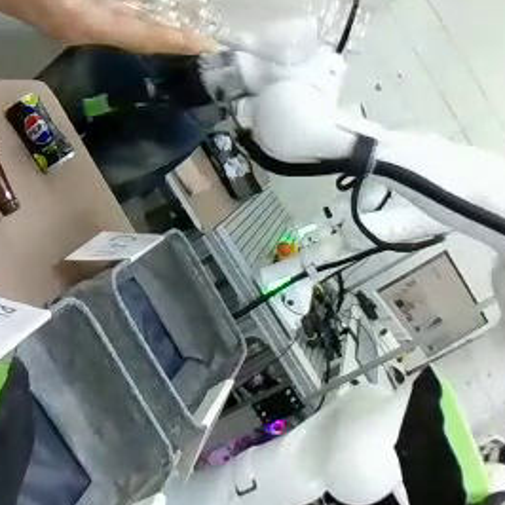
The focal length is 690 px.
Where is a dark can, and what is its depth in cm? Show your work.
Pixel: (38, 128)
Edge pixels: (17, 101), (58, 162)
Size in pixels = √((58 − 17)² + (162 − 101)²) = 73 px
True size ≈ 11.0 cm
Distance = focal length × true size ÷ size in pixels = 690 × 11.0 ÷ 73 = 104.0 cm
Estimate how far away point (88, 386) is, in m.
0.729
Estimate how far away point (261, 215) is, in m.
2.532
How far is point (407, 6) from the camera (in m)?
3.214
